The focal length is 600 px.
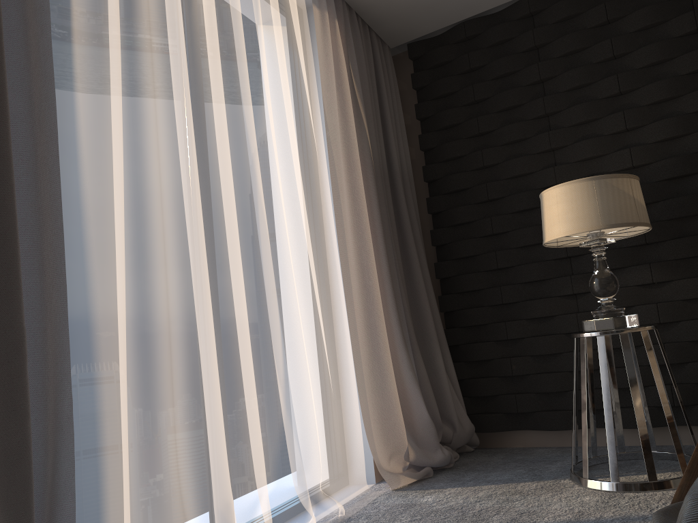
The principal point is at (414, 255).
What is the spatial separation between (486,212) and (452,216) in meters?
0.21

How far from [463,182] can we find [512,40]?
852 millimetres

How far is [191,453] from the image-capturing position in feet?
5.70

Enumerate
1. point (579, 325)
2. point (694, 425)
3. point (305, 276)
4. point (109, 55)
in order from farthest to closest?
1. point (579, 325)
2. point (694, 425)
3. point (305, 276)
4. point (109, 55)

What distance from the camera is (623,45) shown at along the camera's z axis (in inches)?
122

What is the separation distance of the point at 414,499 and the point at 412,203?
1.70 metres

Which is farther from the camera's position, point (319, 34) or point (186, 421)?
point (319, 34)

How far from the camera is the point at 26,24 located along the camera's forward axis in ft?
4.42

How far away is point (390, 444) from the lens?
281 cm

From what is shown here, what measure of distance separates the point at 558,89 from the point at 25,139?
8.71ft

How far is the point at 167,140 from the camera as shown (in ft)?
6.00

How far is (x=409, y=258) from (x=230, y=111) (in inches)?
56.1

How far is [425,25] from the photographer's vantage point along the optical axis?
3.59 m

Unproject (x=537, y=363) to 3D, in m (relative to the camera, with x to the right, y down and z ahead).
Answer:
(0.66, 0.59, 3.25)

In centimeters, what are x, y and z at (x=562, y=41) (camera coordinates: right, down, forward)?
(80, -117, 327)

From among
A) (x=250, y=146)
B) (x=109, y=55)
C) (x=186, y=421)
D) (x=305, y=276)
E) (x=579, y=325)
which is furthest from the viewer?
(x=579, y=325)

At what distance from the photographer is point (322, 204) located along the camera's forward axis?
267 cm

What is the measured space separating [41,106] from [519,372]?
2577mm

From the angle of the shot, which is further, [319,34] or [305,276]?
[319,34]

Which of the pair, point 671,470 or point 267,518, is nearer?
point 267,518

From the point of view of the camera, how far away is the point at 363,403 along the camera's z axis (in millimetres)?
2728

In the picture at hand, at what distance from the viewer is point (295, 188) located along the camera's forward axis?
248 cm

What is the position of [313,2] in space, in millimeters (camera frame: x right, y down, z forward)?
(-494, -1233, 2917)
